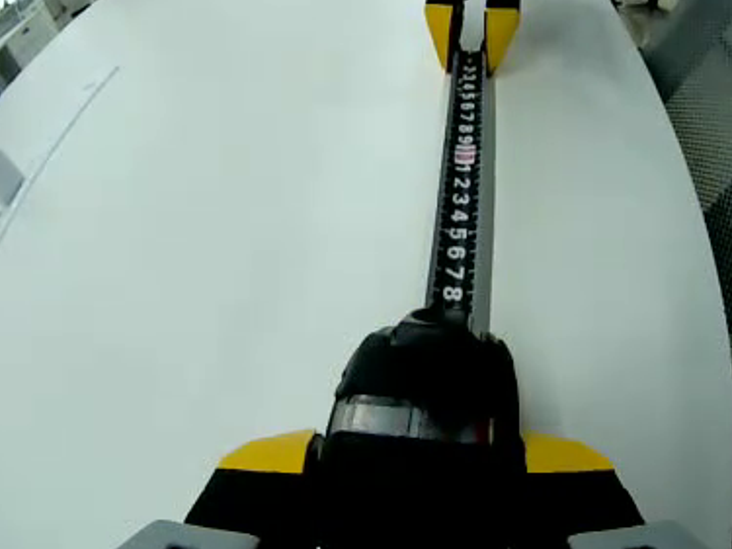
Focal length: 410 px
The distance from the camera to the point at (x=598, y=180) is 20 cm.
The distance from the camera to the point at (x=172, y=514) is 16 cm.
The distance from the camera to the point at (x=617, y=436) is 14 cm.
